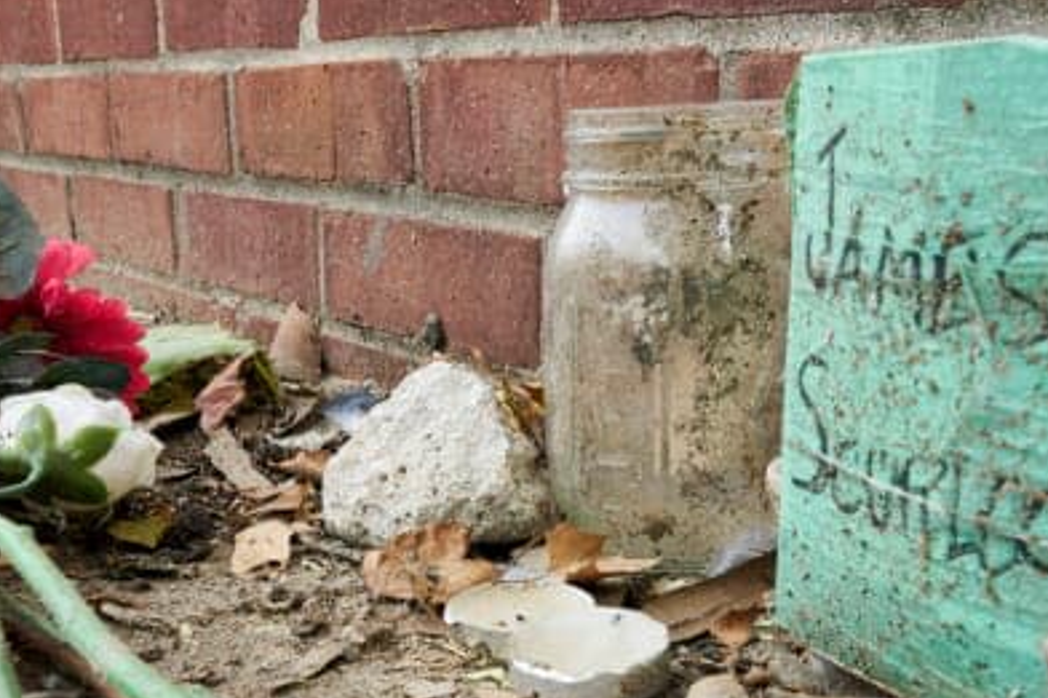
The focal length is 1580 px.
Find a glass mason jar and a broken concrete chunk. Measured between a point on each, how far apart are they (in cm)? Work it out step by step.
Glass mason jar: pixel (667, 324), depth ~ 56.9 cm
Broken concrete chunk: pixel (439, 463), depth ~ 62.0 cm
Gap in the image plane ~ 9.5 cm
Depth gap = 62.0 - 56.9 = 5.1 cm
Distance = sqrt(gap in the image plane**2 + depth gap**2) = sqrt(9.5**2 + 5.1**2) = 10.8 cm
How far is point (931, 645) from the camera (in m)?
0.45
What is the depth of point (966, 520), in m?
0.43
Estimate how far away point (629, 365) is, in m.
0.58
